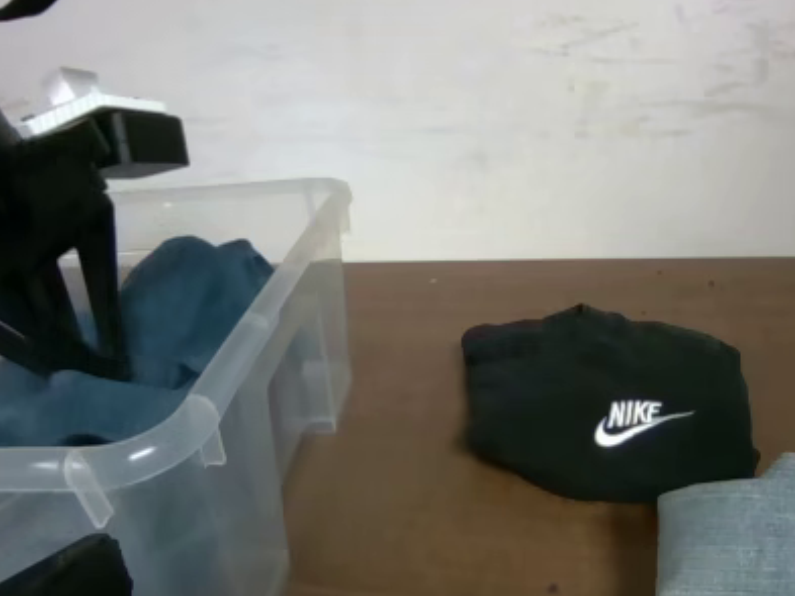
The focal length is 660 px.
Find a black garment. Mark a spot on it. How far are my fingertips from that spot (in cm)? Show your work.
Where the fingertips would meet: pixel (437, 569), depth: about 9.5 cm
Black garment: pixel (609, 409), depth: about 35.3 cm
Forward = object depth - fingertip depth = 35.3 - 9.5 = 25.8 cm
Right of the fingertips: about 9.2 cm
Down from the fingertips: about 0.8 cm
Distance = sqrt(forward^2 + right^2 + down^2) = sqrt(25.8^2 + 9.2^2 + 0.8^2) = 27.4 cm
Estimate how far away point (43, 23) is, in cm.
57.5
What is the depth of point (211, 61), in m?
0.566
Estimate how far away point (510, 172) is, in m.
0.573
